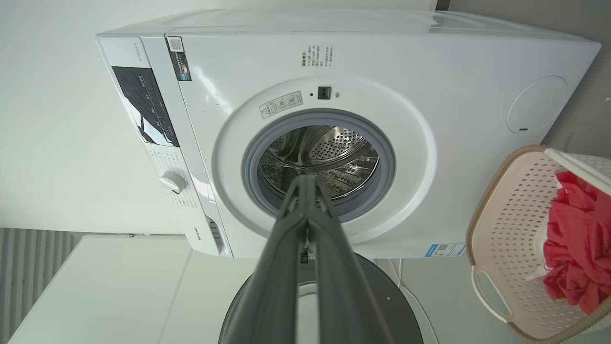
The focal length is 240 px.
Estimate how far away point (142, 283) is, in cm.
132.8
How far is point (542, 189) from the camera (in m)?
0.445
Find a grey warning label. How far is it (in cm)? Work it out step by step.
Position in the image: (289, 101)
Edge pixels: (261, 112), (301, 96)
Apparent size = sqrt((301 - 261)**2 + (112 - 96)**2) = 43 px
Real size ~ 8.0 cm
Depth = focal length * real size / apparent size = 240 * 8.0 / 43 = 44.7 cm
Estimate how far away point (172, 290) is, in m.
1.284
